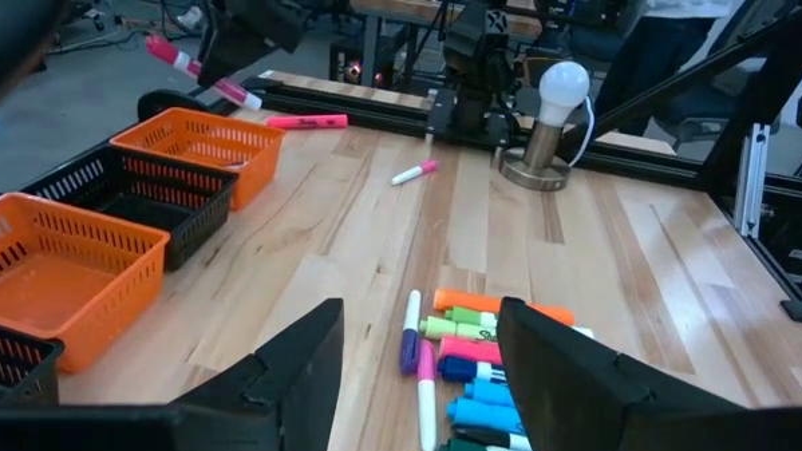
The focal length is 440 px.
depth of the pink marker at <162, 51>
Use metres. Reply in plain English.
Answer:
About 0.401 meters.
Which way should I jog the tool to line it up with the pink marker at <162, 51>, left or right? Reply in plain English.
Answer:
Confirmed: left.
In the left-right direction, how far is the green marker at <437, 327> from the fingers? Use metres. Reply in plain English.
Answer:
My estimate is 0.031 meters to the right.
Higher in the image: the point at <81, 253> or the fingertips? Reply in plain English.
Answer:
In the image, the point at <81, 253> appears higher than the fingertips.
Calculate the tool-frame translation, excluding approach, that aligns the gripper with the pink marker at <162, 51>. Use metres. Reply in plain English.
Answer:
Go 0.219 meters to the left and 0.088 meters up.
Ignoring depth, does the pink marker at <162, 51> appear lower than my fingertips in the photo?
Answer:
No.
